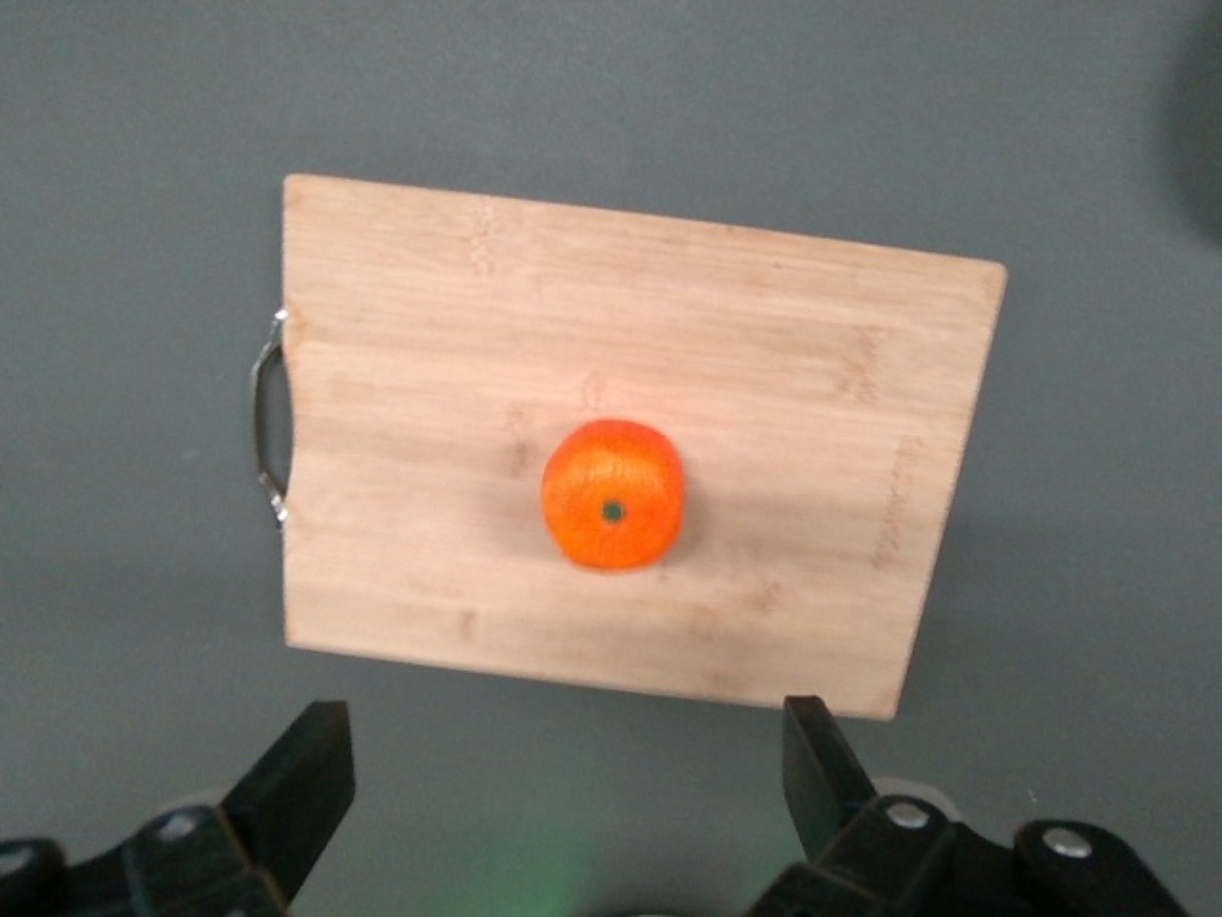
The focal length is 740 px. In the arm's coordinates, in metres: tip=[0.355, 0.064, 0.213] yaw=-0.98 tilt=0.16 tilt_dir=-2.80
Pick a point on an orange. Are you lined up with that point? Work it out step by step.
Orange: at (613, 478)
Where the gripper would land: (605, 526)
Gap right in the picture ≈ 0.003 m
Gap up in the picture ≈ 0.021 m
Picture right, in the arm's axes = (cos(yaw), sin(yaw)) = (cos(-0.98), sin(-0.98)) = (0.557, -0.830)
Picture up, in the arm's axes = (-sin(yaw), cos(yaw)) = (0.830, 0.557)
Move = gap right · picture right + gap up · picture up = 0.003 · (0.557, -0.830) + 0.021 · (0.830, 0.557) = (0.019, 0.009) m
New position = tip + move = (0.355, 0.064) + (0.019, 0.009) = (0.374, 0.073) m
Length of the move = √(0.019² + 0.009²) = 0.021 m
Lined up (within 0.02 m)? 0.021 ≥ 0.02, so no
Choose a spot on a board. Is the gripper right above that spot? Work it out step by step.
Board: at (464, 325)
Where the gripper would land: (605, 526)
Gap right in the picture ≈ -0.068 m
Gap up in the picture ≈ 0.082 m
Picture right, in the arm's axes = (cos(yaw), sin(yaw)) = (cos(-0.98), sin(-0.98)) = (0.557, -0.830)
Picture up, in the arm's axes = (-sin(yaw), cos(yaw)) = (0.830, 0.557)
Move = gap right · picture right + gap up · picture up = -0.068 · (0.557, -0.830) + 0.082 · (0.830, 0.557) = (0.030, 0.102) m
New position = tip + move = (0.355, 0.064) + (0.030, 0.102) = (0.385, 0.166) m
Length of the move = √(0.030² + 0.102²) = 0.106 m
Lined up (within 0.02 m)? 0.106 ≥ 0.02, so no
